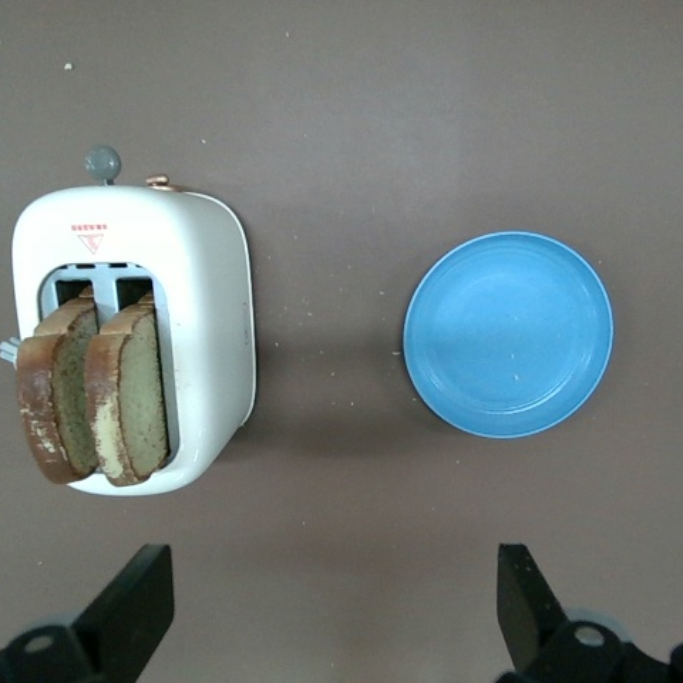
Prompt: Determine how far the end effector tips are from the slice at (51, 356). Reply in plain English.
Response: Around 24.2 cm to the slice at (51, 356).

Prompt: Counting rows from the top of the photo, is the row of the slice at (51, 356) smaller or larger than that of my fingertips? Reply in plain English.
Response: The row number is smaller for the slice at (51, 356).

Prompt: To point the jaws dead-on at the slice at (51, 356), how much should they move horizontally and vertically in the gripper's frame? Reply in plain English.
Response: The sideways and vertical offset from the gripper's axis to the slice at (51, 356) is 17.7 cm to the left and 4.3 cm up.

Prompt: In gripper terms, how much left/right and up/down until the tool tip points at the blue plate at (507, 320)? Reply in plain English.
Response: Move the gripper 14.1 cm to the right and 5.5 cm up.

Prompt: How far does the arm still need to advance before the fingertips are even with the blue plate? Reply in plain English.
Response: About 37.7 cm along the axis.

